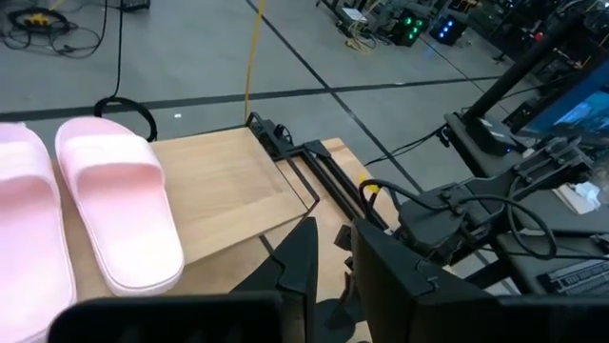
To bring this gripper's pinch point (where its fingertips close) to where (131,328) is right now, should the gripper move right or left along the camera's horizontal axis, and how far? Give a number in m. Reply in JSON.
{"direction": "left", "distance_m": 0.031}

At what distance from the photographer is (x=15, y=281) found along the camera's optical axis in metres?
0.265

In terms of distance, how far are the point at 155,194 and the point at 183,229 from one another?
0.058 m

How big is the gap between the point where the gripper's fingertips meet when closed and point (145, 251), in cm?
28.8

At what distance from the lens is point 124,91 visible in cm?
182.1

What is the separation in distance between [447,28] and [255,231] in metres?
5.788

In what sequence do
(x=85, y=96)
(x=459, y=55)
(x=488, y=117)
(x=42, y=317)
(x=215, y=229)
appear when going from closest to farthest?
(x=42, y=317), (x=215, y=229), (x=488, y=117), (x=85, y=96), (x=459, y=55)

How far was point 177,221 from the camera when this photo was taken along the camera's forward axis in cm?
39.7

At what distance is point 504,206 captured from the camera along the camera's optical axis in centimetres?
42.2

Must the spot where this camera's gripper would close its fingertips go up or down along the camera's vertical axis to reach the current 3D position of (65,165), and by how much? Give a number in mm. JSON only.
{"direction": "up", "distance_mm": 29}

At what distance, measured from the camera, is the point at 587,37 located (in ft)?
2.539

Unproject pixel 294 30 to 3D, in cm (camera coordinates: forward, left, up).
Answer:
(347.9, 14.1, 162.9)

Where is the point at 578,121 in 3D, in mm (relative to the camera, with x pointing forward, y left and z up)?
(895, -796, 157)

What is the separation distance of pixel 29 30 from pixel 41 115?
744 millimetres

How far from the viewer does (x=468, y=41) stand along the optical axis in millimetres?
5654

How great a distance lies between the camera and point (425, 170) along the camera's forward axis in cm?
271.3

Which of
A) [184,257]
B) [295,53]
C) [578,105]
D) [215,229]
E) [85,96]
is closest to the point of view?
[184,257]

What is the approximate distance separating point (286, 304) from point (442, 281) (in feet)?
0.137

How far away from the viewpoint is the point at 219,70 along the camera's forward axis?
7.818ft

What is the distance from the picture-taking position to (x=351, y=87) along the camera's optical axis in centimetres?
316.5

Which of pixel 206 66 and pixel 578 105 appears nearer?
pixel 578 105

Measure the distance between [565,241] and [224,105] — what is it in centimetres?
193.8

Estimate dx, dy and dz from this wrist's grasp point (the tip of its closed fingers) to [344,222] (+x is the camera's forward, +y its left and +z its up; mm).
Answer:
(630, -81, -95)

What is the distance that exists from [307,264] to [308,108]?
101.45 inches

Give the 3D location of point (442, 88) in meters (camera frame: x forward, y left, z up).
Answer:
(4.374, -1.926, 1.237)

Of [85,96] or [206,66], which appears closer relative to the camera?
[85,96]

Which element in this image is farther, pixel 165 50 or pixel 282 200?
pixel 165 50
